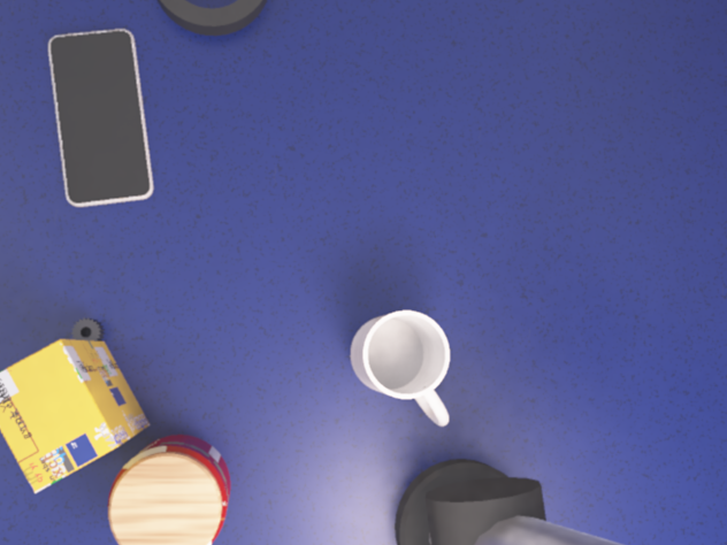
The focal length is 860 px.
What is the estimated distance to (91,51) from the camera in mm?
768

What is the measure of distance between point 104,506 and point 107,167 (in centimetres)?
29.6

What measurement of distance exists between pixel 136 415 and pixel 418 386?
9.27 inches

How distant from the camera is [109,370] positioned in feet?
2.310

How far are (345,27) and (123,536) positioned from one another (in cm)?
48.6

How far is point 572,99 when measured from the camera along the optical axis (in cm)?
82.8

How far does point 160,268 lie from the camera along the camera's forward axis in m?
0.766

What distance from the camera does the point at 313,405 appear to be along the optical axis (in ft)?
2.532

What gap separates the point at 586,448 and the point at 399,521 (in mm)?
190

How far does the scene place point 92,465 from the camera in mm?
744

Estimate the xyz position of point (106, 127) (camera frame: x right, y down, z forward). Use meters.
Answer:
(-0.229, -0.129, 0.764)

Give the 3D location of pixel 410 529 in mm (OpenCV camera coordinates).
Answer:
(40, 220, 737)

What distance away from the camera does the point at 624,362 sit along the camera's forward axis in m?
0.810

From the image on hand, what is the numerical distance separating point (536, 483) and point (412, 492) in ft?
0.397

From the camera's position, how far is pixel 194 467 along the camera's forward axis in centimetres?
64.3

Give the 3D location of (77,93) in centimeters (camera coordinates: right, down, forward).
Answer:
(-25.4, -15.9, 76.3)

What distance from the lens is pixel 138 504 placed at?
63.6 centimetres

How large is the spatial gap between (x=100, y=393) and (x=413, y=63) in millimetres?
417
